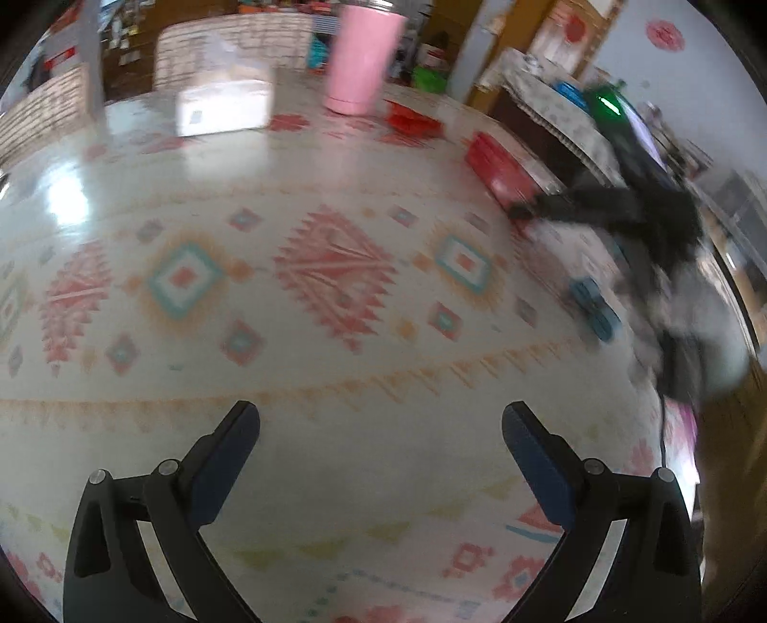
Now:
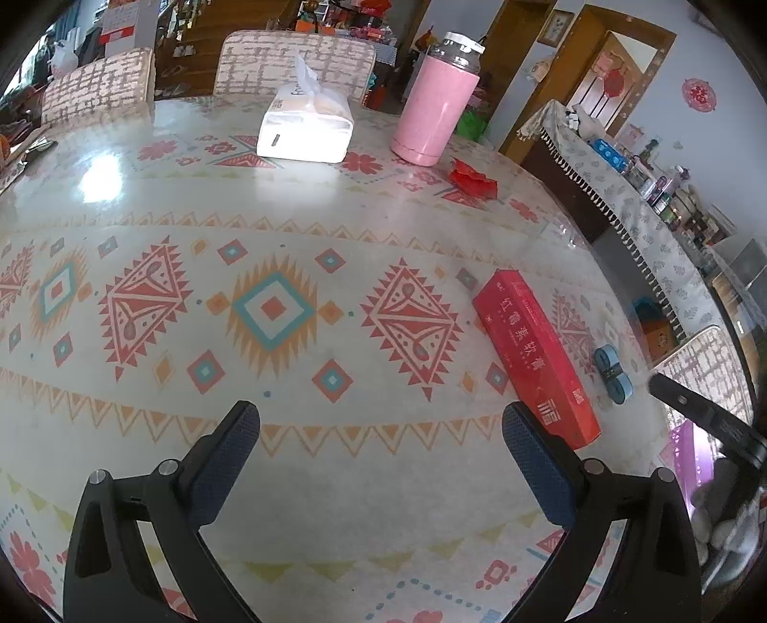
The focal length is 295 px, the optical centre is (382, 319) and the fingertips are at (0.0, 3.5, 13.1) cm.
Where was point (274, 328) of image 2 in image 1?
[184, 298]
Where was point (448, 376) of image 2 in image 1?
[379, 324]
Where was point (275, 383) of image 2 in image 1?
[183, 355]
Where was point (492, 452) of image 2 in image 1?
[443, 411]
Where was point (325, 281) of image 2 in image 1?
[237, 240]
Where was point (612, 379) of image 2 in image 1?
[595, 313]
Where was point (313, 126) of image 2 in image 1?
[230, 95]
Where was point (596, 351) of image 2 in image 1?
[572, 284]
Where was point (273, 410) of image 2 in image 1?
[181, 384]
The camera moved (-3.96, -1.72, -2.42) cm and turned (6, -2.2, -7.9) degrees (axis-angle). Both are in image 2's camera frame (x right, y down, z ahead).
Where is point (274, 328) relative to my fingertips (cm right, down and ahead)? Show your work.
Match in image 1: (184, 298)
Lens distortion: too large to triangulate
Depth by eye ≈ 16.4 cm
Right of the camera ≈ -6.2 cm
Down from the camera ≈ 0.6 cm
From the fingertips = (right, down, depth) − fingertips = (-6.2, 0.6, 16.4) − (0.0, 3.5, 13.1) = (-6.2, -2.9, 3.3) cm
If I closed now, would that point be between the fingertips? no
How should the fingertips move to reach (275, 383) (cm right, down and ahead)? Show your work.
Match in image 1: (183, 355)
Lens distortion: too large to triangulate
Depth by eye ≈ 14.7 cm
Right of the camera ≈ -5.7 cm
Down from the camera ≈ 3.4 cm
From the fingertips = (right, down, depth) − fingertips = (-5.7, 3.4, 14.7) − (0.0, 3.5, 13.1) = (-5.7, -0.1, 1.6) cm
If I closed now, would that point be between the fingertips? no
